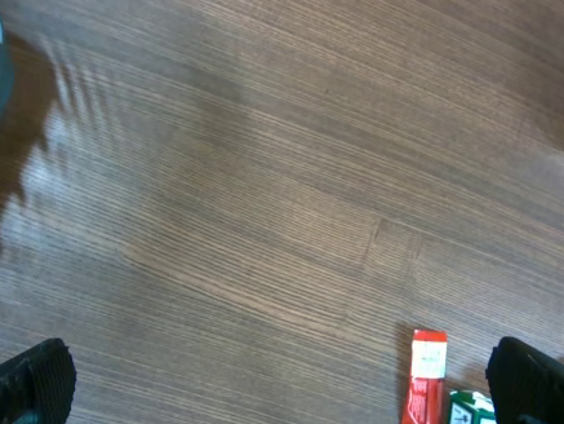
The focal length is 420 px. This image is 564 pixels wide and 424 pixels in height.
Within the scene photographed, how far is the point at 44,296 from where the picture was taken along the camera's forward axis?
0.889 ft

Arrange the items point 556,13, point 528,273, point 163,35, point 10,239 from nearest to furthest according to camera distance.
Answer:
1. point 10,239
2. point 163,35
3. point 528,273
4. point 556,13

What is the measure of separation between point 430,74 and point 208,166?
0.643 feet

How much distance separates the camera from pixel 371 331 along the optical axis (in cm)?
30.5

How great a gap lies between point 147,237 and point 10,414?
21.7 centimetres

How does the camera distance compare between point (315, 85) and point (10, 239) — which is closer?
point (10, 239)

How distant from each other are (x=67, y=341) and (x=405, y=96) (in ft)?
0.996

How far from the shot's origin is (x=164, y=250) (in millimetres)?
288

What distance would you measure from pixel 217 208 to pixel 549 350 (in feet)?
0.926

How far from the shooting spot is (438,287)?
12.54 inches

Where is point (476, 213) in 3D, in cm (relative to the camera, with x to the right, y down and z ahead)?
(15.6, 0.2, 33.2)

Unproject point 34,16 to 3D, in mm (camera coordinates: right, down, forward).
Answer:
(-175, -138, 293)

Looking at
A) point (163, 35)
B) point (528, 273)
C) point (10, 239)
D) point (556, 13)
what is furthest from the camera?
point (556, 13)

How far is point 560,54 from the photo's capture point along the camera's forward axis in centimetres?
36.7

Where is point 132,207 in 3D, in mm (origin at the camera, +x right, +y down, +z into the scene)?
(-103, -3, 288)

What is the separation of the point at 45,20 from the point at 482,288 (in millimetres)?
379

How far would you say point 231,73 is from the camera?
1.025 ft

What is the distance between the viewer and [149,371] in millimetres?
275

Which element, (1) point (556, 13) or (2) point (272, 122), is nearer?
(2) point (272, 122)

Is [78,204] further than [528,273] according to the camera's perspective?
No

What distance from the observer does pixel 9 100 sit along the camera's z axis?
28.4cm

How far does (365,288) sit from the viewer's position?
1.012ft

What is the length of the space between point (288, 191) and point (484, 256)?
0.164 metres
